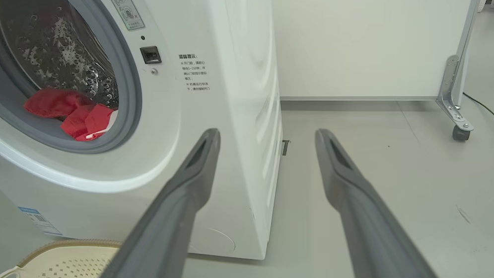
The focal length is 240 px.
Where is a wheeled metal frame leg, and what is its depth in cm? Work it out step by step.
Pixel: (462, 130)
Opposite edges: (445, 67), (460, 140)
Span in pixels = √((460 − 445)² + (140 − 67)²) = 75 px
Actual span ≈ 26.9 cm
Distance = focal length × actual span / span in pixels = 240 × 26.9 / 75 = 86.1 cm
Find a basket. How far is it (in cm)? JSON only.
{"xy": [62, 268], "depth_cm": 50.4}
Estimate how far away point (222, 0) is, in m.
0.286
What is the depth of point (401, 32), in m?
0.824
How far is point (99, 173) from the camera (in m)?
0.472
